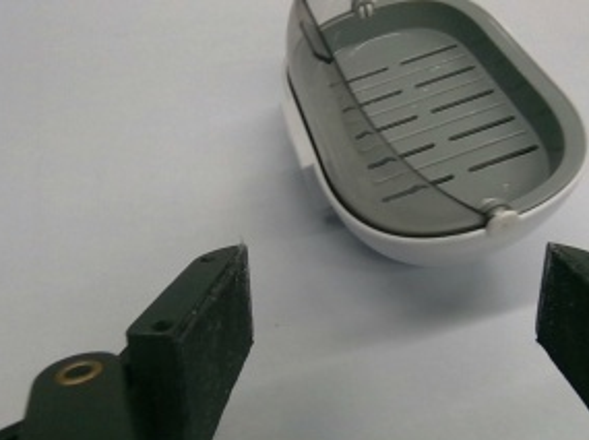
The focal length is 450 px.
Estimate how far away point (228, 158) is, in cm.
19.6
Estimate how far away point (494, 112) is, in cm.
16.6
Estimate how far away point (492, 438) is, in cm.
13.6
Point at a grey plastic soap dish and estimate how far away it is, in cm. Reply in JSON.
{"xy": [435, 129], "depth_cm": 16.9}
